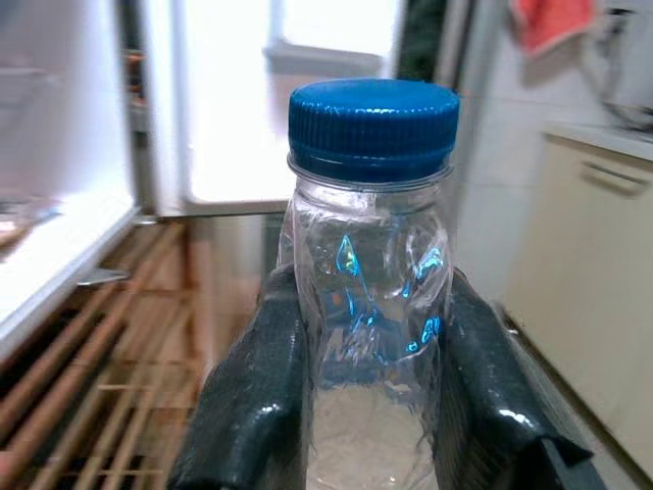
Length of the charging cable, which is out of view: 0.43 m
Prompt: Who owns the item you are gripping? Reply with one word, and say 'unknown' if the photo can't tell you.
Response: Unknown

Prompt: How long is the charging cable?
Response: The charging cable is 0.43 m long.

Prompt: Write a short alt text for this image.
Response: Gripper holding a clear, blue-capped bottle

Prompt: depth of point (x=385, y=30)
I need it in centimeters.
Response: 61.9

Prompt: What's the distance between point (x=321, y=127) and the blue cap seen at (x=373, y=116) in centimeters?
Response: 0.8

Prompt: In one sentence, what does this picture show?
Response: A clear plastic bottle with a blue cap is held between two black gripper fingers, with an open fridge, a slatted rack and a pale cabinet in the background.

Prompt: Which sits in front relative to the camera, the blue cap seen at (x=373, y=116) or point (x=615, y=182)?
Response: blue cap seen at (x=373, y=116)

